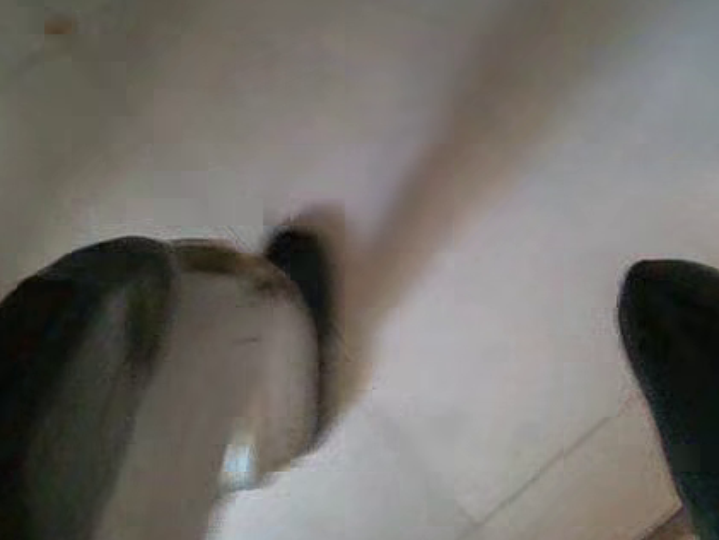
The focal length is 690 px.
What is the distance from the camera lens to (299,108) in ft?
1.964

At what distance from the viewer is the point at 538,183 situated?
625mm

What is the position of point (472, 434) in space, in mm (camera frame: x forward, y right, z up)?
(655, 104, -152)

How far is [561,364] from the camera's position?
0.653m

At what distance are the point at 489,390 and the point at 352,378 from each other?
12.7cm

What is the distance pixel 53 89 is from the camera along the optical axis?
0.582 metres

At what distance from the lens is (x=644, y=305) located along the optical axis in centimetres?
9.7

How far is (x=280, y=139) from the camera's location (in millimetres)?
602

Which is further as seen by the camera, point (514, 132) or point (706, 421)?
point (514, 132)

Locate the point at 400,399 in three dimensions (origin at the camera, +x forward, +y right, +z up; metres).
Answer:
(0.646, 0.037, -0.118)

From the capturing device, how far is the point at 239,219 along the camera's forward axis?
24.12 inches

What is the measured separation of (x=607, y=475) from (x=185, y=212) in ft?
1.515

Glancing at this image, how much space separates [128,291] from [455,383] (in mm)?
586

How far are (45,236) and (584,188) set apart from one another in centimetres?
48.6

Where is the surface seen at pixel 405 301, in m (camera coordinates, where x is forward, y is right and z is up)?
(0.635, 0.041, -0.028)

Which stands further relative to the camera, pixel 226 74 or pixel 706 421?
pixel 226 74

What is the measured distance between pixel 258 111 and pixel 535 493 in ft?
1.430

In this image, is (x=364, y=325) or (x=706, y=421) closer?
(x=706, y=421)

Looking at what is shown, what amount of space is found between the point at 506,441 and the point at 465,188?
239 millimetres

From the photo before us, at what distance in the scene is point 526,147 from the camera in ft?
2.030

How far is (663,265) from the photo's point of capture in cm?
9.6
